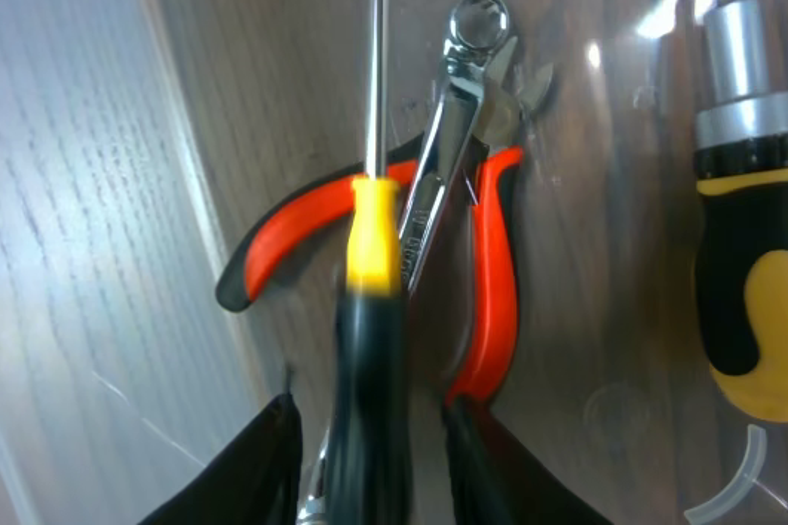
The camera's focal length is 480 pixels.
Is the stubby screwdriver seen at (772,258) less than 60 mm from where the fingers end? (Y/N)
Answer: N
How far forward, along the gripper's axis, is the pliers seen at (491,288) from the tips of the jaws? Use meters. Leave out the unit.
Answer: 0.050
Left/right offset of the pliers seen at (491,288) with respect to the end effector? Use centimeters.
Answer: right 3.4
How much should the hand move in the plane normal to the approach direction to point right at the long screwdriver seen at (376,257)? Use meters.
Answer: right 0.001; up 0.031
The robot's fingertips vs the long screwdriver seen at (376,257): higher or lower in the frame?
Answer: lower
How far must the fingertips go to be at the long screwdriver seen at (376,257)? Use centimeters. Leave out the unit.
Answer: 3.5
